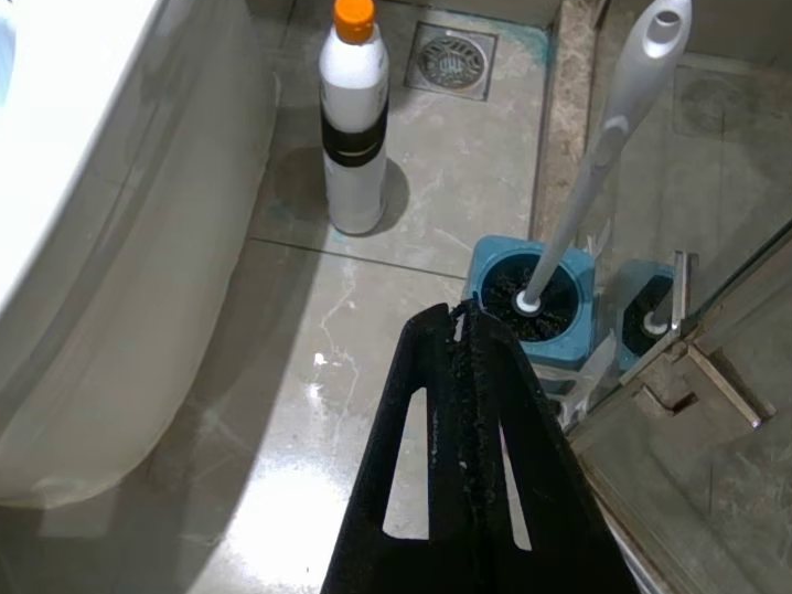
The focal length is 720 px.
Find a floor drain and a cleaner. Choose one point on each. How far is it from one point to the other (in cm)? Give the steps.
Floor drain: at (449, 63), depth ≈ 86.1 cm
Cleaner: at (355, 52), depth ≈ 56.4 cm
Gap across the image ≈ 15.5 cm
Depth gap = 86.1 − 56.4 = 29.7 cm
Total distance = √(gap across the image² + depth gap²) = √(15.5² + 29.7²) = 33.5 cm
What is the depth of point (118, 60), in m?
0.36
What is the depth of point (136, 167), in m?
0.40
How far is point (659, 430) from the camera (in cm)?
46.2
